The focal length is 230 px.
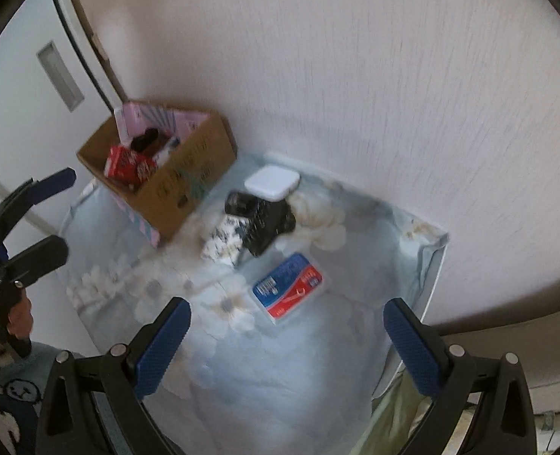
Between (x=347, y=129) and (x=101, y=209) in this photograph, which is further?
(x=101, y=209)

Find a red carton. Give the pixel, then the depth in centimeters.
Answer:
(128, 163), 27.0 centimeters

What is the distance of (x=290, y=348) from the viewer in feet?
0.693

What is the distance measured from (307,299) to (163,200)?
0.664 ft

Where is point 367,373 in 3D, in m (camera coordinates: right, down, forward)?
(0.086, 0.143, 0.184)

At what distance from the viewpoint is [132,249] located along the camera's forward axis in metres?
0.296

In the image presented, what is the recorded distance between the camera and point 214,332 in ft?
0.748

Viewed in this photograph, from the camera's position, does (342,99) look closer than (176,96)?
Yes

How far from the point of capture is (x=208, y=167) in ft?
0.972

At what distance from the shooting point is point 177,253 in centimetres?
28.2

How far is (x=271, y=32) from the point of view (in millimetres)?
154

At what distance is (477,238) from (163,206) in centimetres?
37.3

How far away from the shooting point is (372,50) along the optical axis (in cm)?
12.7

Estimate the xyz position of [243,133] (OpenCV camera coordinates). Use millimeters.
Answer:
(-49, -125, 290)

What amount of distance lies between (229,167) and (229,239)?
0.419 ft

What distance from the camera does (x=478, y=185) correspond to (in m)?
0.151

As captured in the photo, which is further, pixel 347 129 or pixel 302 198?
pixel 302 198

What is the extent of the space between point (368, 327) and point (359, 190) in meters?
0.151
